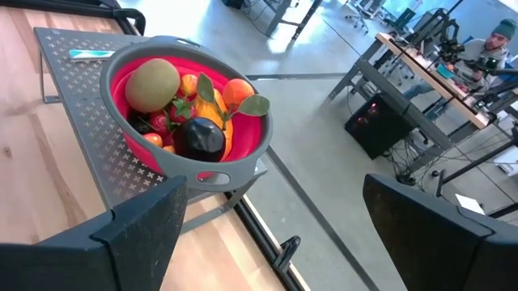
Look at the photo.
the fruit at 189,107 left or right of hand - left
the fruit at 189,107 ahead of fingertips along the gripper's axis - 23 centimeters
